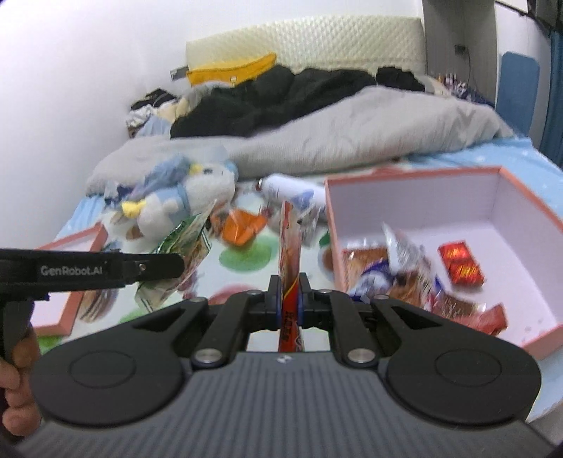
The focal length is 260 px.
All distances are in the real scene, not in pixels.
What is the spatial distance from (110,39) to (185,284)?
6.474 feet

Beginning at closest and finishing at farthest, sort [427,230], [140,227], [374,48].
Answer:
[427,230], [140,227], [374,48]

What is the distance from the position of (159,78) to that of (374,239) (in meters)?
2.194

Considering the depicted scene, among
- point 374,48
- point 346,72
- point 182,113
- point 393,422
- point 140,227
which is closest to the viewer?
point 393,422

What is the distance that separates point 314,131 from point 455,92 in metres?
1.613

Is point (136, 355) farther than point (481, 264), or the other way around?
point (481, 264)

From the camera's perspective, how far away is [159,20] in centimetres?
147.3

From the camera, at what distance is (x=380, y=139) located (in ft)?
1.918

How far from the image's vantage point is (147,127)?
3.809 feet

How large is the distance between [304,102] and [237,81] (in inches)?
42.63

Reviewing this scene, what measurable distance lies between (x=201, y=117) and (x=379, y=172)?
1.890ft

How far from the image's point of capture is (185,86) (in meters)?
1.840

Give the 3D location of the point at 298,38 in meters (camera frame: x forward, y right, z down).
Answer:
(1.539, 0.086, -1.278)

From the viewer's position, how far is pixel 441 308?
0.273m

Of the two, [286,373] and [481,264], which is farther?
[481,264]

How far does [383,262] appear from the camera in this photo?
0.353 meters

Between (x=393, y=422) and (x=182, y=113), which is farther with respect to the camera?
(x=182, y=113)

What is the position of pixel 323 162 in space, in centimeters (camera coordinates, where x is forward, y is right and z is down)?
(59.9, 8.7, -13.0)

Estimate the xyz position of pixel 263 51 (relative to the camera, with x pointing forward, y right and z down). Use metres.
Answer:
(1.592, -0.162, -1.189)

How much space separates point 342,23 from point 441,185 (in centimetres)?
171.6

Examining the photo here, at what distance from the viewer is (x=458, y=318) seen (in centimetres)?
25.0

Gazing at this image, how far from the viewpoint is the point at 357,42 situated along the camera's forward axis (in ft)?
4.961

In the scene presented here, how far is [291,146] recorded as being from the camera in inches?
24.34
